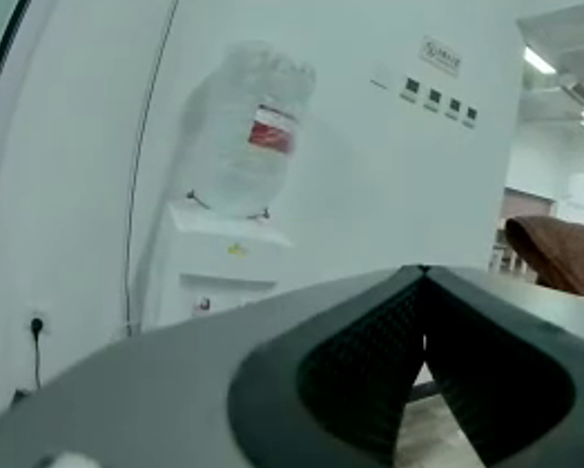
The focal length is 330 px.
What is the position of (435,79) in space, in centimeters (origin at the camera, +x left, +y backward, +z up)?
(-60.1, -126.1, 65.5)

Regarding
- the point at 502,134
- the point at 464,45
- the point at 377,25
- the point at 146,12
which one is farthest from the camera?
the point at 502,134

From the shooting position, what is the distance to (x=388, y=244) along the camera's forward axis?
1.40 meters

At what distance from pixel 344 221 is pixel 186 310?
0.64m

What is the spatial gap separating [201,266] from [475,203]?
1.32 meters

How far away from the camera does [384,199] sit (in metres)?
1.34

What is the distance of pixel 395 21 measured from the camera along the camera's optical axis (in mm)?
1122

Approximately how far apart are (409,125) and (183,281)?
39.06 inches

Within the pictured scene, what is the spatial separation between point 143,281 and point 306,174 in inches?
24.34

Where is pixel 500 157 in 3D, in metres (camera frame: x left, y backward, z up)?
(-1.083, -1.532, 0.354)

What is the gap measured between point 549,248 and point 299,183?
3.473 ft

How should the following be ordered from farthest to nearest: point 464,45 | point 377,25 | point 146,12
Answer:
1. point 464,45
2. point 377,25
3. point 146,12

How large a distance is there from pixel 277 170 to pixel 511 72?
4.828 feet

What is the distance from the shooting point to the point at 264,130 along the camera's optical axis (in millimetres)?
846

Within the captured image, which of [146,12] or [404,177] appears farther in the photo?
[404,177]

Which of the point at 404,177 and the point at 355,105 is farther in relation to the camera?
the point at 404,177

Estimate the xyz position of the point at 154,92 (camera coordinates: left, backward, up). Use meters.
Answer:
(0.420, -0.963, 0.377)

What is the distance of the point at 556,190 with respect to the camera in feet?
15.56

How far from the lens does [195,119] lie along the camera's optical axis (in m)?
1.02

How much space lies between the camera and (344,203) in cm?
127.7

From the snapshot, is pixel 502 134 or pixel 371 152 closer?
pixel 371 152

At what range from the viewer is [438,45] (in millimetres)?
1218

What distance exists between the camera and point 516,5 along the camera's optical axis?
1305 millimetres
